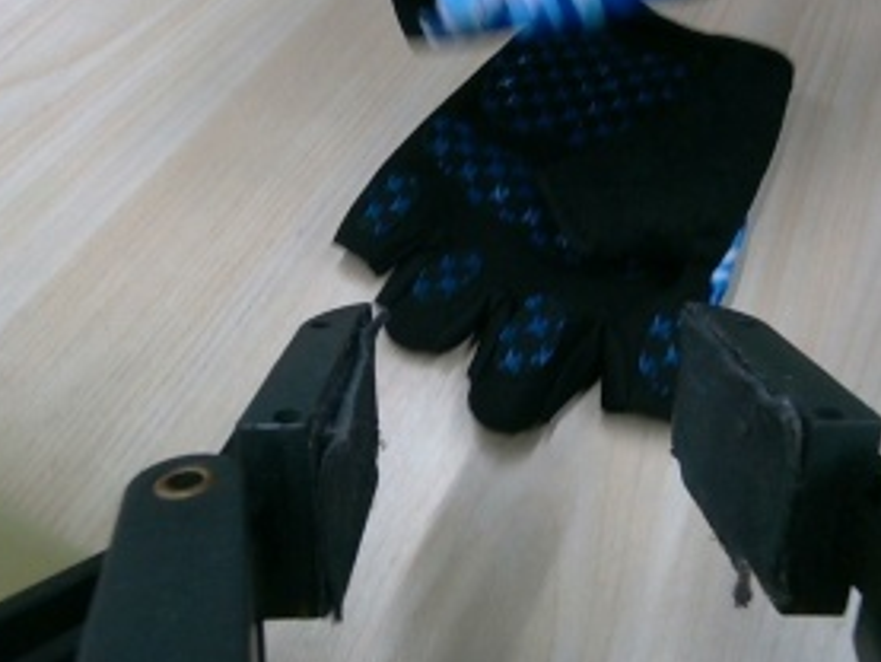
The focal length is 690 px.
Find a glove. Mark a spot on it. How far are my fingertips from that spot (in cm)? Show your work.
Where the fingertips would meet: at (533, 351), depth ≈ 11.4 cm
Glove: at (564, 310), depth ≈ 15.1 cm
Forward = object depth - fingertip depth = 15.1 - 11.4 = 3.7 cm
Right of the fingertips ≈ 1.0 cm
Down from the fingertips ≈ -0.7 cm
Total distance = sqrt(forward^2 + right^2 + down^2) = sqrt(3.7^2 + 1.0^2 + (-0.7)^2) = 3.9 cm
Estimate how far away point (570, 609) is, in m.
0.127
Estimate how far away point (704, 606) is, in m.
0.127
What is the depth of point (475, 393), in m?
0.147
